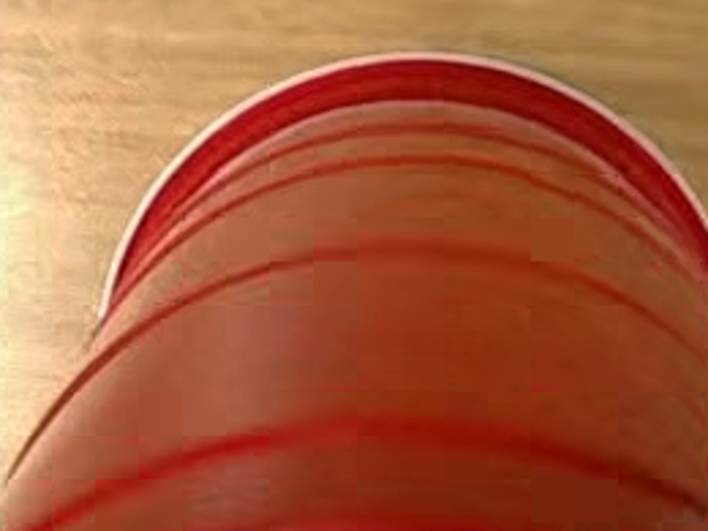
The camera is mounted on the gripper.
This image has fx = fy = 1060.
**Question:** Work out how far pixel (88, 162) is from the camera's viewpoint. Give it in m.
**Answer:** 0.157 m

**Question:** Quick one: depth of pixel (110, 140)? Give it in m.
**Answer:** 0.156 m

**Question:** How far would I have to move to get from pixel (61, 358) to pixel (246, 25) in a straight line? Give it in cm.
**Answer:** 5.9 cm

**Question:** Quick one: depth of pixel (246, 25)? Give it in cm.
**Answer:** 15.1 cm

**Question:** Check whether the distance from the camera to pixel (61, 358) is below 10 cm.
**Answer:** No

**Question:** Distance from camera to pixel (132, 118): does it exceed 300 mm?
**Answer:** No

